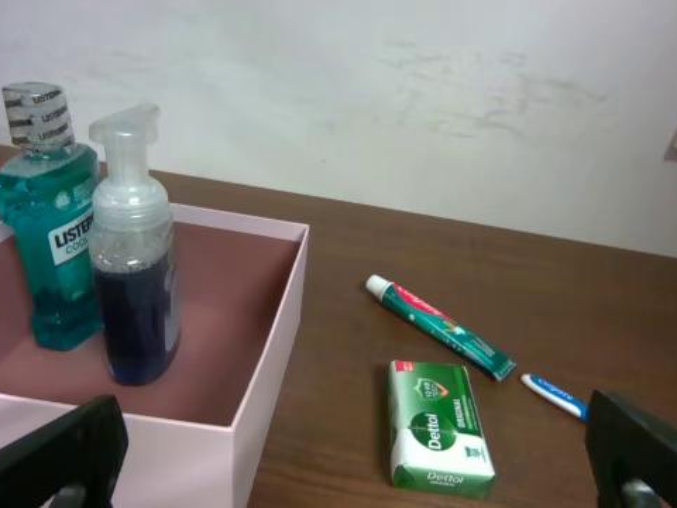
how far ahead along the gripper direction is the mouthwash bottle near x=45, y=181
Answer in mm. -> 186 millimeters.
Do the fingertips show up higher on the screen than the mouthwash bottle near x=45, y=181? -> No.
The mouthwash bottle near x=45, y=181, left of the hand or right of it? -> Left, as far as I can tell.
